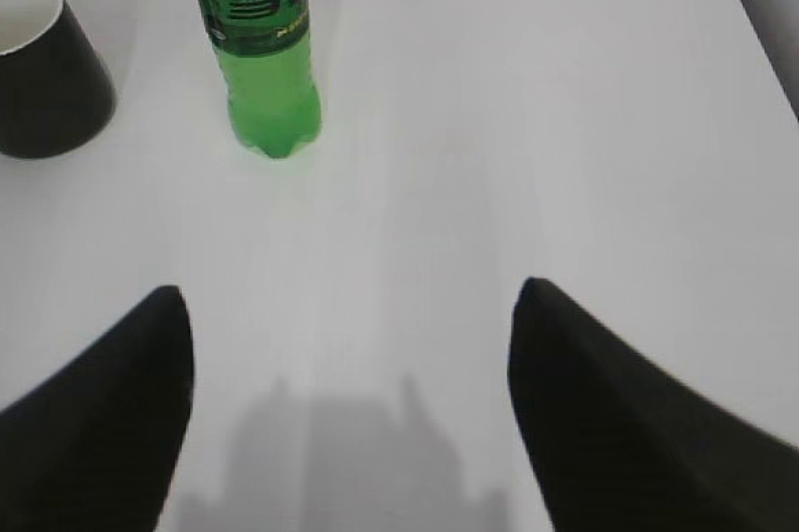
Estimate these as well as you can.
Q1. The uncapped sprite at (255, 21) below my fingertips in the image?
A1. no

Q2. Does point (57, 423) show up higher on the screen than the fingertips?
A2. no

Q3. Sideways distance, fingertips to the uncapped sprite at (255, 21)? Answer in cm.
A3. left by 4.6

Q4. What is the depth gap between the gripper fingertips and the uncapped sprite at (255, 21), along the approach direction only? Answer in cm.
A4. 25.7

